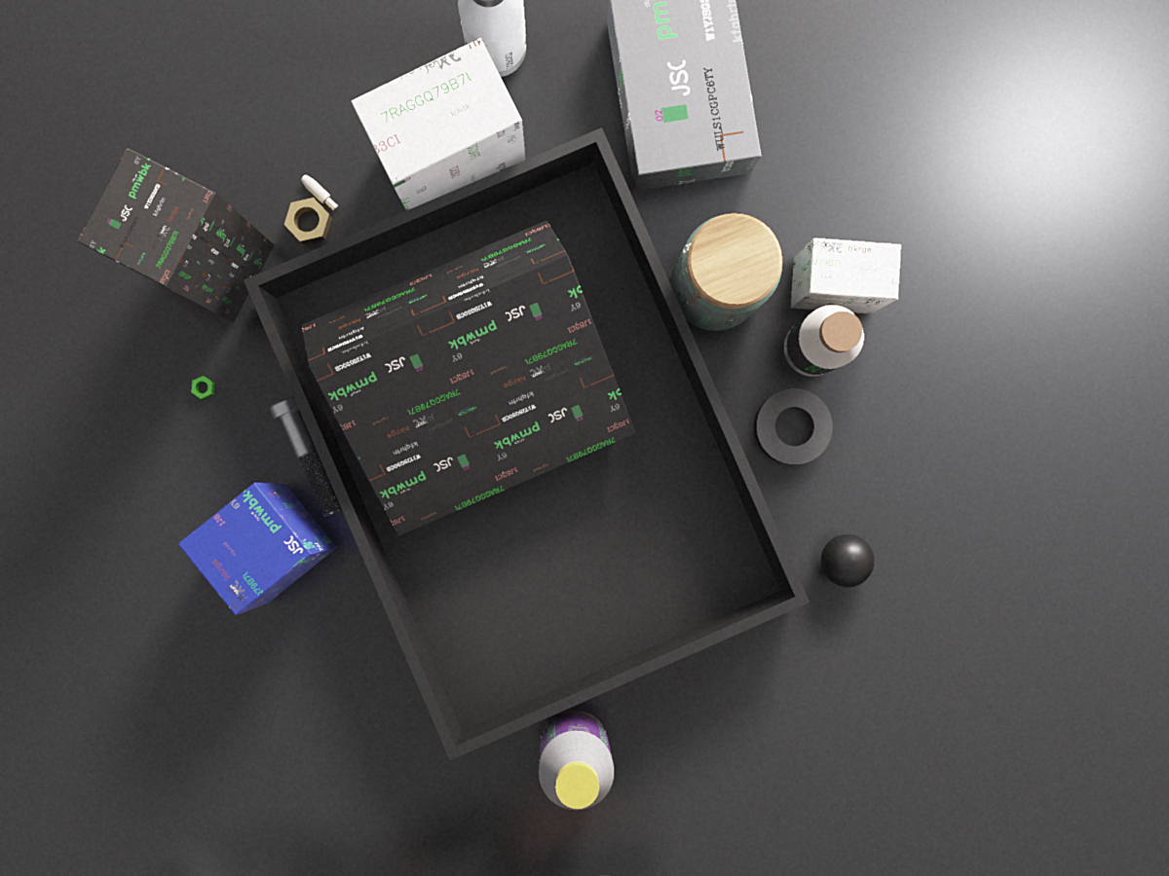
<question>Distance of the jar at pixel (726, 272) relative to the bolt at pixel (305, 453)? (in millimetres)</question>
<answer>That's roughly 369 mm.</answer>
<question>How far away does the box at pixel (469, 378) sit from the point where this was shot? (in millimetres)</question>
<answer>Around 1067 mm.</answer>
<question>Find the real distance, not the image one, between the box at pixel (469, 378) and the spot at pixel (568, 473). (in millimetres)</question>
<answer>I get 154 mm.</answer>
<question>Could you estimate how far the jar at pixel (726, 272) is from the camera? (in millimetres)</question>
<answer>1055 mm or so.</answer>
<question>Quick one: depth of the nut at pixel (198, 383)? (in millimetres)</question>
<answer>I'd say 1175 mm.</answer>
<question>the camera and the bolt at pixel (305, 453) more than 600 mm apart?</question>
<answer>yes</answer>
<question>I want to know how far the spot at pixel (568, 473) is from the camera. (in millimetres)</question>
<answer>Depth: 1181 mm.</answer>
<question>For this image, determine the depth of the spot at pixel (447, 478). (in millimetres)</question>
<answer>Roughly 1106 mm from the viewpoint.</answer>
